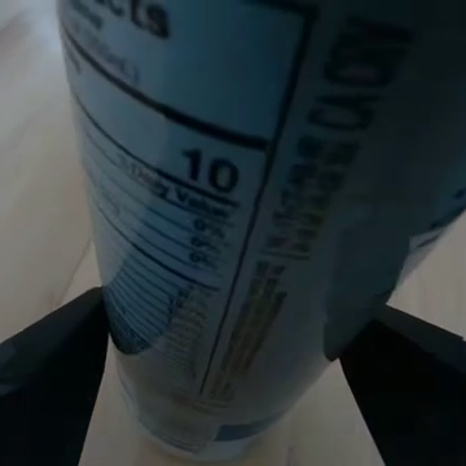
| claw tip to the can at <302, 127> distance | 7.5 centimetres |
